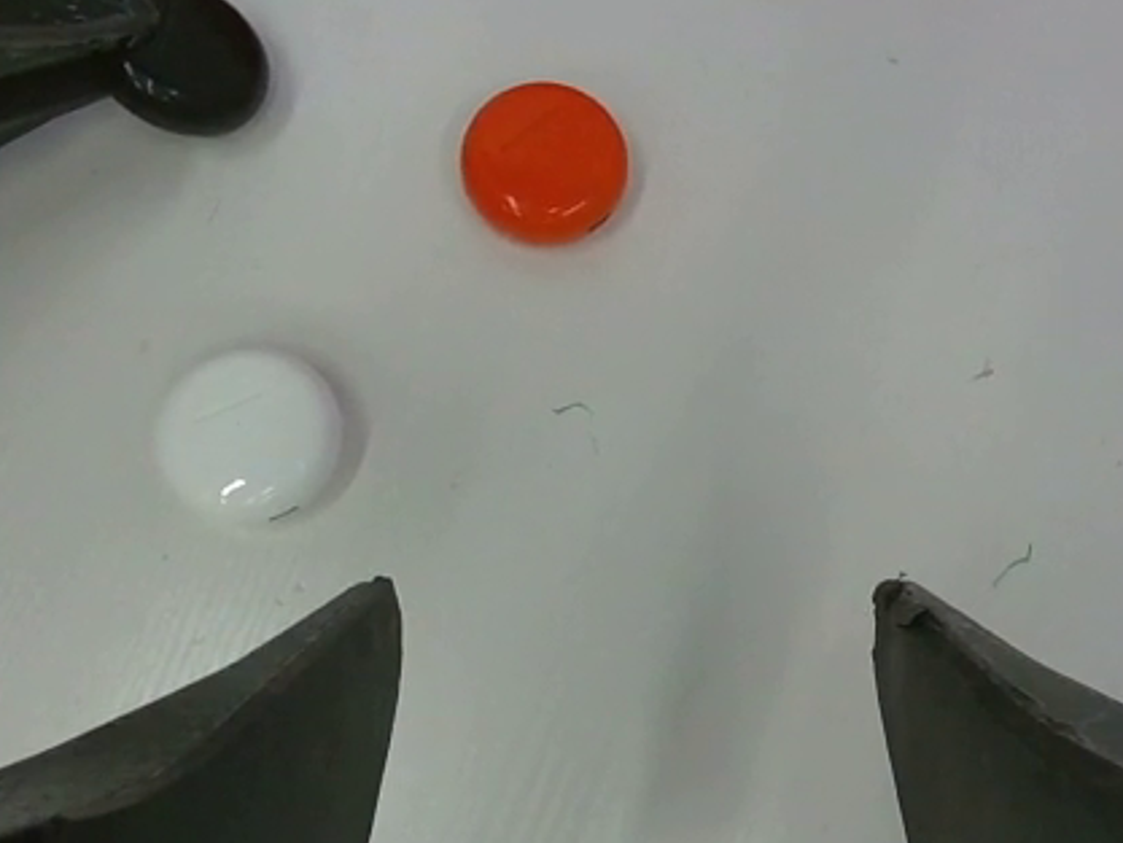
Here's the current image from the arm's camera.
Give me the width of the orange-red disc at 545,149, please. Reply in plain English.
4.8 centimetres, roughly.

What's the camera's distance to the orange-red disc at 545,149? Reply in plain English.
It's 30.2 centimetres away.

